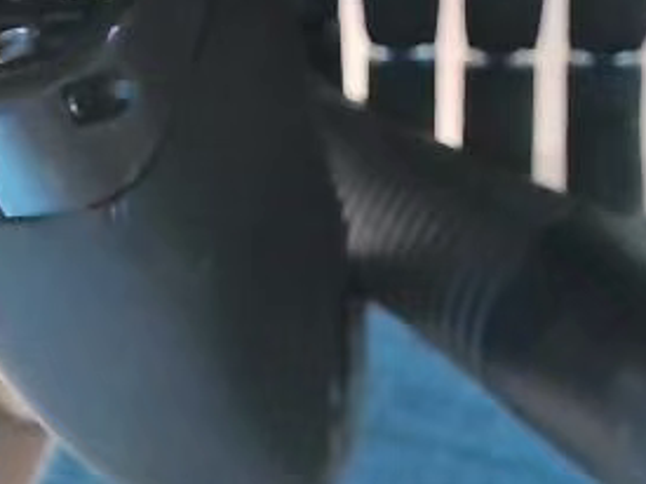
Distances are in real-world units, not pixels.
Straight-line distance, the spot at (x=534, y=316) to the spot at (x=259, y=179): 0.033 meters.
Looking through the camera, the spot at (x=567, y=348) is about 0.073 meters away.
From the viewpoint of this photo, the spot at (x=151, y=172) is 0.068 meters away.
